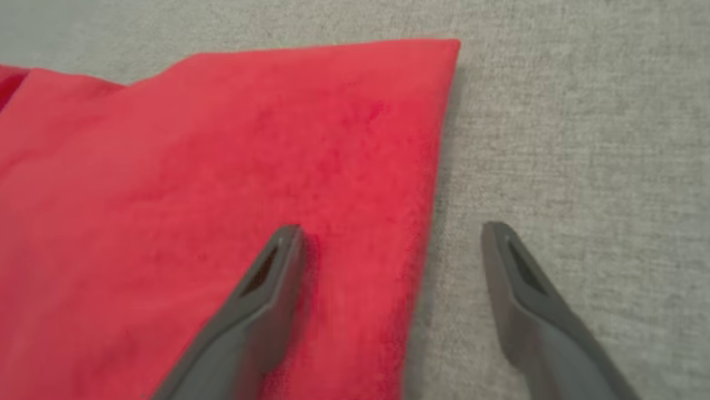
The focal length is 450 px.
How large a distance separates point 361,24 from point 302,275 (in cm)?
10.5

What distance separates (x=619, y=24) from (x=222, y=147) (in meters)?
0.122

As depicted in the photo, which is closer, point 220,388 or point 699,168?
point 220,388

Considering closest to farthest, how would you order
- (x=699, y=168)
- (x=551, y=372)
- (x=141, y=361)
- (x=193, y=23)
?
(x=551, y=372) < (x=699, y=168) < (x=141, y=361) < (x=193, y=23)

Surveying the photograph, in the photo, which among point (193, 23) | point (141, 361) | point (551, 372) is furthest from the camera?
point (193, 23)

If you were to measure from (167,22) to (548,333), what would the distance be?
0.237 metres

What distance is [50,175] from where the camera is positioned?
0.508 ft

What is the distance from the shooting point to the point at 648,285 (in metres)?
0.085

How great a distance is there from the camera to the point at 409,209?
11.0 cm

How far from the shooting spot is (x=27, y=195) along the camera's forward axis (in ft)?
0.501

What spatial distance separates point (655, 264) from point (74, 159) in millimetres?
174

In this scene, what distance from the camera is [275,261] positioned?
97 mm

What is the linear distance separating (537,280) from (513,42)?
8.1 cm

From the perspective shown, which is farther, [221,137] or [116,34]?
[116,34]

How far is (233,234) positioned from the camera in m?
0.125

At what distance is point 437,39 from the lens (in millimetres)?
146

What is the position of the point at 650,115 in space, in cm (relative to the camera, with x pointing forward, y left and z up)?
(10.3, -7.1, 2.0)

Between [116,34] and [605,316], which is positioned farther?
[116,34]

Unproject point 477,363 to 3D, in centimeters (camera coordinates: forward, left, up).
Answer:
(9.0, -2.5, -3.3)

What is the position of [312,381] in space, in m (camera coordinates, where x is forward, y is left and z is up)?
(0.096, 0.009, -0.039)

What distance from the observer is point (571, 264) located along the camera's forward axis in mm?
92

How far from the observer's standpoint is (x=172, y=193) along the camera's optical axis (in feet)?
0.447
